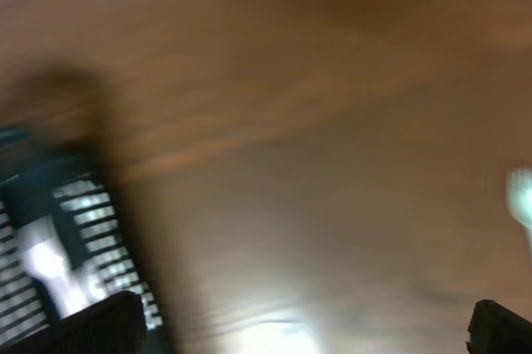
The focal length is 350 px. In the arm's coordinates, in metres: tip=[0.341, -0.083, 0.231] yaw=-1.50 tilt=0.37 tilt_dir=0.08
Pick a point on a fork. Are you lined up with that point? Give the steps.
Fork: at (530, 184)
Where the gripper would land: (306, 215)
Error right in the picture ~ 0.213 m
Error up in the picture ~ 0.031 m
Picture right, in the arm's axes = (cos(yaw), sin(yaw)) = (cos(-1.50), sin(-1.50)) = (0.071, -0.997)
Picture up, in the arm's axes = (-sin(yaw), cos(yaw)) = (0.997, 0.071)
Move = error right * picture right + error up * picture up = 0.213 * (0.071, -0.997) + 0.031 * (0.997, 0.071) = (0.046, -0.210) m
New position = tip + move = (0.341, -0.083) + (0.046, -0.210) = (0.387, -0.293) m
Length of the move = sqrt(0.046**2 + (-0.210)**2) = 0.215 m
Lined up (within 0.02 m)? 0.215 >= 0.02, so no
